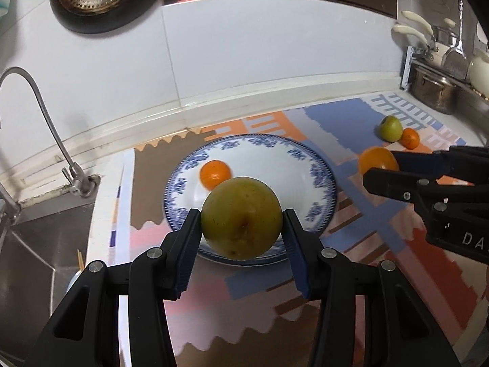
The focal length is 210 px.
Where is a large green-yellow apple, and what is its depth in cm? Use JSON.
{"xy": [240, 215], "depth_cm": 9.4}
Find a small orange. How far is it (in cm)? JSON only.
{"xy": [214, 172], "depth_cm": 24.6}
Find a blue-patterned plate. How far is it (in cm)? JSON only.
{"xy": [301, 179], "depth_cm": 26.3}
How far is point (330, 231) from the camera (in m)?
0.202
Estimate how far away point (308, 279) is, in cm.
6.7
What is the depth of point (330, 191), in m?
0.231
